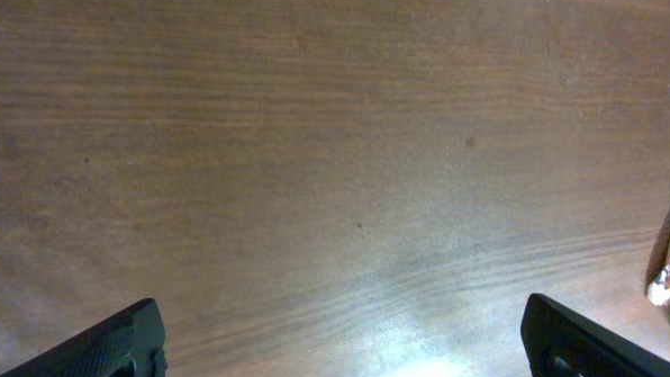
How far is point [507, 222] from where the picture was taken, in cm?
About 34.8 cm.
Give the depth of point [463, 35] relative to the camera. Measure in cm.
About 29.8 cm.
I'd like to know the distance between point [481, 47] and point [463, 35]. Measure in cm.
About 2.1 cm.
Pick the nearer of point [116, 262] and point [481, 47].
Point [116, 262].
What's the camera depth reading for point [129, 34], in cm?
About 21.6 cm.
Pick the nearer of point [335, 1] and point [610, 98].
Point [335, 1].
